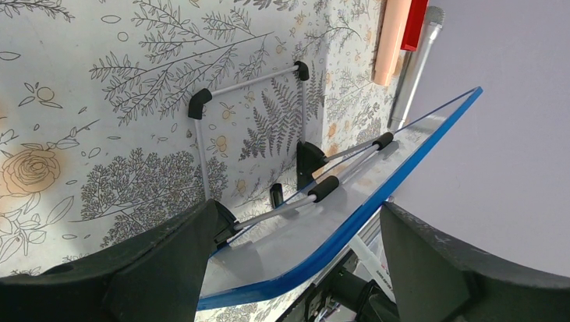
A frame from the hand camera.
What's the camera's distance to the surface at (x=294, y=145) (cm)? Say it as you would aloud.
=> forty-one centimetres
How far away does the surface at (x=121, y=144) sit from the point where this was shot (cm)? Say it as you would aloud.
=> twenty-three centimetres
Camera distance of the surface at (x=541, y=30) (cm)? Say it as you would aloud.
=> fifty-eight centimetres
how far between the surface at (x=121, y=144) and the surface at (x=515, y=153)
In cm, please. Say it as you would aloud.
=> seventy-three centimetres
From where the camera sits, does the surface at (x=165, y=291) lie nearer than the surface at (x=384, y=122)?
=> yes
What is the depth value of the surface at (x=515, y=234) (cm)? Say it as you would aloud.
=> seventy-two centimetres
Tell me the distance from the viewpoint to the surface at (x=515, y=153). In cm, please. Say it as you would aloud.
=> sixty-seven centimetres
